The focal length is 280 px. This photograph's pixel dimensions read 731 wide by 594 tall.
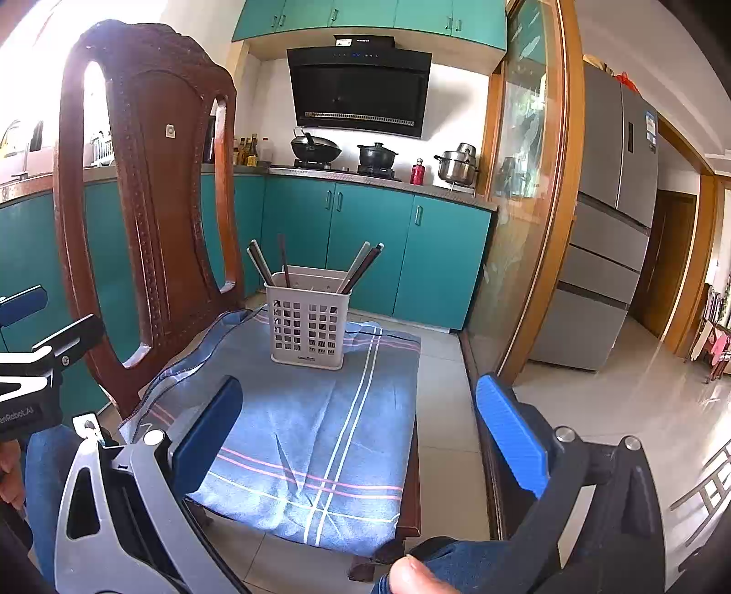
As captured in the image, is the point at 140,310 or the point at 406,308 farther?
the point at 406,308

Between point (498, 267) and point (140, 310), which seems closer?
point (140, 310)

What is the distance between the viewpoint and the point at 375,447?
0.341m

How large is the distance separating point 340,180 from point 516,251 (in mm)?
940

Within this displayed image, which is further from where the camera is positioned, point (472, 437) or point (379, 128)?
point (379, 128)

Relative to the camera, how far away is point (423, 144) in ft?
5.542

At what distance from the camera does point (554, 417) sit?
100.6 centimetres

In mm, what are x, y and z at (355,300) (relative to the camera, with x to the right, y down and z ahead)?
(-56, 22, 1634)

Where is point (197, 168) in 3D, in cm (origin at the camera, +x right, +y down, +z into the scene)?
(-29.9, -23.0, 39.8)

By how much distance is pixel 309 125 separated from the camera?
1719 millimetres

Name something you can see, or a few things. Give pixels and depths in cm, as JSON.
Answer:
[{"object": "small tabletop", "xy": [413, 479], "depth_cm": 31.0}]

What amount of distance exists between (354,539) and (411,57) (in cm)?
191.4

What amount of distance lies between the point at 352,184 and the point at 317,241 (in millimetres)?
371

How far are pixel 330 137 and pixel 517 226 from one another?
139.7 centimetres

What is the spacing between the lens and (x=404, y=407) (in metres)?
0.415

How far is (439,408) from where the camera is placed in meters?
1.051

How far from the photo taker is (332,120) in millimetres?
1669

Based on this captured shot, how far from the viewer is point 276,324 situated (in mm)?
472
